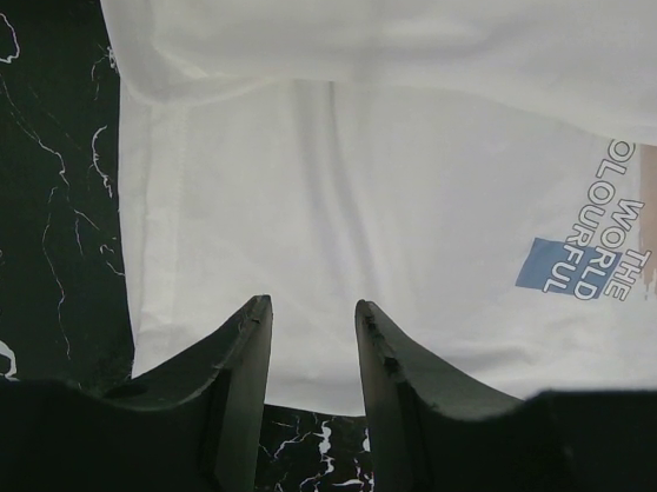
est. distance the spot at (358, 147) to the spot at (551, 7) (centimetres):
10.4
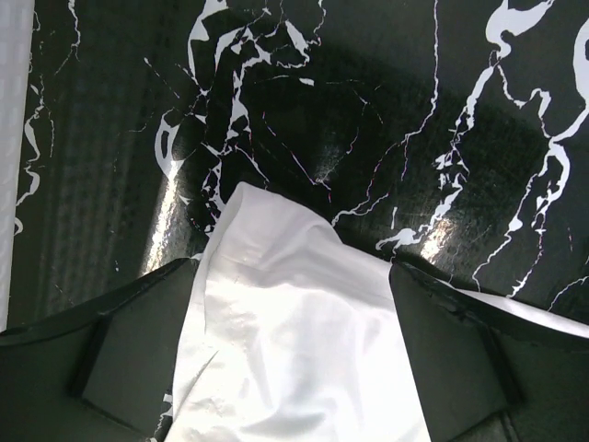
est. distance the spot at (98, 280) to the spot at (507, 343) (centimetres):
17.0
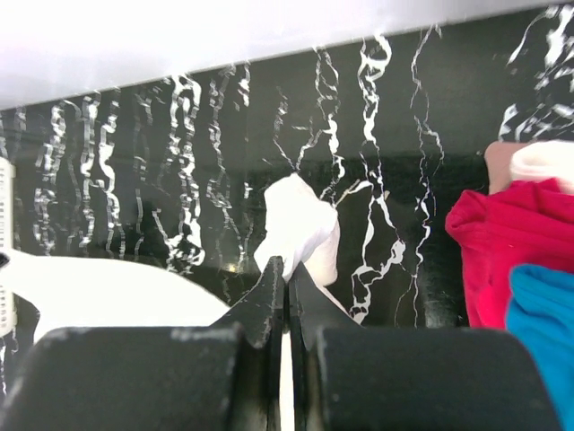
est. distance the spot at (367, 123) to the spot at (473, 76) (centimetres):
8.7
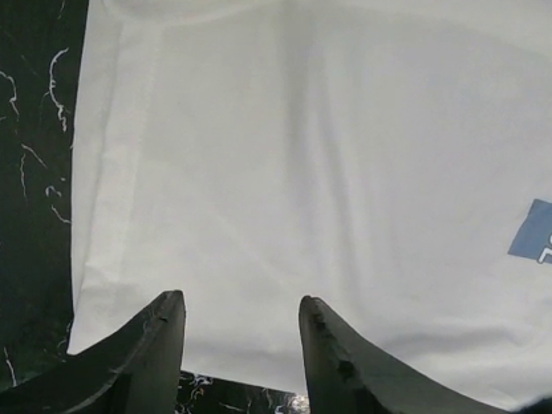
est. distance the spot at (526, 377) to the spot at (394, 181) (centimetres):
14.9
